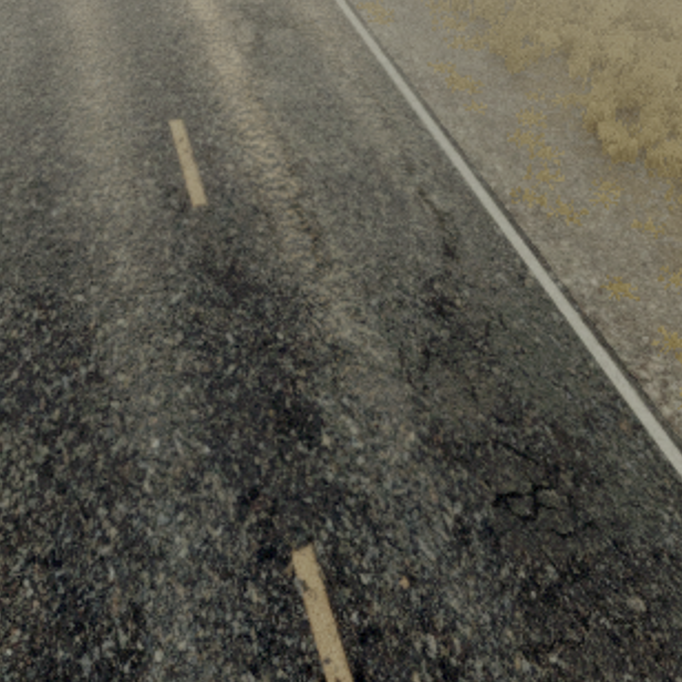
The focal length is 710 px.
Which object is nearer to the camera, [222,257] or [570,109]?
[222,257]

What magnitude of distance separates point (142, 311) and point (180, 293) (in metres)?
0.44

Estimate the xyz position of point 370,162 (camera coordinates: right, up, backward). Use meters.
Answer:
(0.49, 2.55, -10.22)

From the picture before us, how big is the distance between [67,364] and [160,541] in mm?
2460

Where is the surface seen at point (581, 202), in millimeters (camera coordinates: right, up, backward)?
(3446, 1984, -9669)

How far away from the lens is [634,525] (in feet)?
19.7

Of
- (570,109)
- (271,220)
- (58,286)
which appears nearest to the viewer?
(58,286)

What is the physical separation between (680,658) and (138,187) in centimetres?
844

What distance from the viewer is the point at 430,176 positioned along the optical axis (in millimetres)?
9975

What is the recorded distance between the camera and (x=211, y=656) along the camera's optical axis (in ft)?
18.5

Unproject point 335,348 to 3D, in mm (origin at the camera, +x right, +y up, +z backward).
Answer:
(-5, -81, -7712)

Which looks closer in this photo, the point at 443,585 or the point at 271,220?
the point at 443,585

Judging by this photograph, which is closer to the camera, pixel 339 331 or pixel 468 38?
pixel 339 331

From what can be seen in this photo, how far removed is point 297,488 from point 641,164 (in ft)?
24.2

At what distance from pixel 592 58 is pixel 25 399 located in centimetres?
1094

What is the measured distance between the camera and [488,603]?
18.5ft

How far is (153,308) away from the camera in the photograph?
8.35 metres

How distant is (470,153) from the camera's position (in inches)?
417

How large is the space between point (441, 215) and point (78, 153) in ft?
16.9

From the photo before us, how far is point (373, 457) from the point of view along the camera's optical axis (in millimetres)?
6713

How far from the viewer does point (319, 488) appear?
6534 mm

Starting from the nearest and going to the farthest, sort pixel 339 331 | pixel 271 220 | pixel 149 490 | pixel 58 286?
pixel 149 490 < pixel 339 331 < pixel 58 286 < pixel 271 220

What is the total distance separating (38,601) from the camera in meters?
6.15
